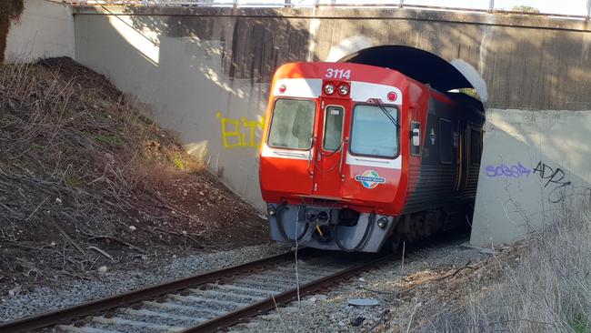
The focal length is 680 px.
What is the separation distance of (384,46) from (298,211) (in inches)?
207

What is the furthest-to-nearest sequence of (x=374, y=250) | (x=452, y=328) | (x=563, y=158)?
(x=563, y=158), (x=374, y=250), (x=452, y=328)

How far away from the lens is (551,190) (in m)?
13.4

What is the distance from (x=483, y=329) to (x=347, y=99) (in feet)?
20.5

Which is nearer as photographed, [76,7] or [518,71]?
[518,71]

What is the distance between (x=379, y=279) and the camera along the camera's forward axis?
402 inches

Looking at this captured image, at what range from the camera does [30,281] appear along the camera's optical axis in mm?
7945

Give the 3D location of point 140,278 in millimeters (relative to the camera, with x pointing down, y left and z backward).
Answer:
(1481, 2045, -8953)

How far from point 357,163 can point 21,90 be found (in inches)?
267

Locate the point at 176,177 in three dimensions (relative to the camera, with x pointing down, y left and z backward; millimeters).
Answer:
(235, 2457, -14055)

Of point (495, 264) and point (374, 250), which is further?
point (374, 250)

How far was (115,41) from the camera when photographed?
16.6 m

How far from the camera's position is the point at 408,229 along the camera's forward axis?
1208 cm

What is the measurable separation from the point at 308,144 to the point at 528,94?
209 inches

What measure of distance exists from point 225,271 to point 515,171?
22.8 feet

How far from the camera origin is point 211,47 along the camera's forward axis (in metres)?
15.8

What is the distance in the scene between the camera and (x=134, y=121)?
15.2 meters

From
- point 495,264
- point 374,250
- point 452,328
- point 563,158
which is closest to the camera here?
point 452,328

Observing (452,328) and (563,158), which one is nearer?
(452,328)

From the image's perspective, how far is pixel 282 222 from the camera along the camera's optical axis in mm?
11203

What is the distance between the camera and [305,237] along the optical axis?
11.0 m

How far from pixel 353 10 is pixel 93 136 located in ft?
19.8

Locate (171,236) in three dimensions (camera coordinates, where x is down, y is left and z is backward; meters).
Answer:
(1.16, 2.07, -11.32)
